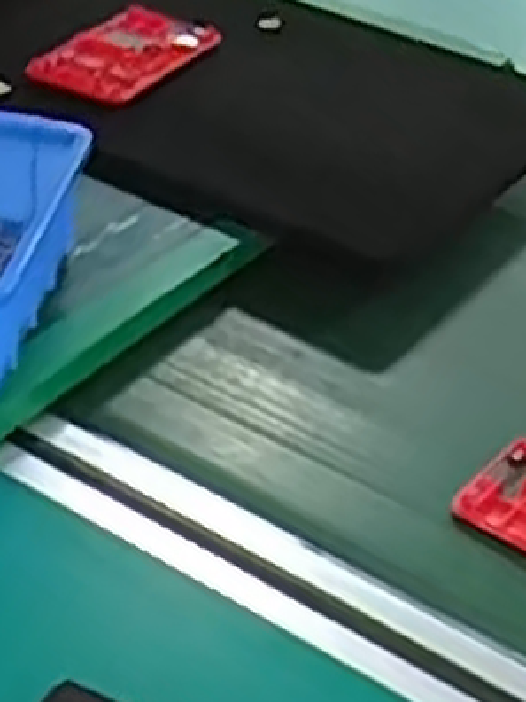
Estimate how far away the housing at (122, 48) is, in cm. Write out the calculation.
Endpoints: (23, 73), (221, 36)
True span ~ 11.2 cm
Span in the image = sqrt((221 - 23)**2 + (73 - 36)**2) = 201 px
Focal length ~ 1350 px
Depth = focal length * true span / span in the image = 1350 * 11.2 / 201 = 75.2 cm
